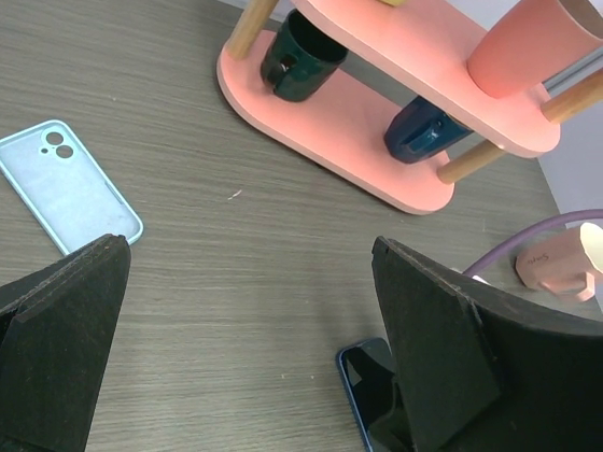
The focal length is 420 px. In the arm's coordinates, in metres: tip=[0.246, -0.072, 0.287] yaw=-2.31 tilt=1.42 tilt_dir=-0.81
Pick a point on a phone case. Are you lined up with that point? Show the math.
Phone case: at (65, 184)
Going straight down, the gripper lands at: (120, 361)
Offset right in the picture ≈ -0.078 m
Offset up in the picture ≈ 0.156 m
Picture right, in the arm's axes = (cos(yaw), sin(yaw)) = (cos(-2.31), sin(-2.31)) = (-0.674, -0.739)
Picture up, in the arm's axes = (-sin(yaw), cos(yaw)) = (0.739, -0.674)
Move = offset right * picture right + offset up * picture up = -0.078 * (-0.674, -0.739) + 0.156 * (0.739, -0.674) = (0.168, -0.048) m
Goal = tip + move = (0.246, -0.072) + (0.168, -0.048) = (0.414, -0.120) m
Distance to move = sqrt(0.168^2 + (-0.048)^2) = 0.175 m
Lined up (within 0.02 m)? 0.175 >= 0.02, so no
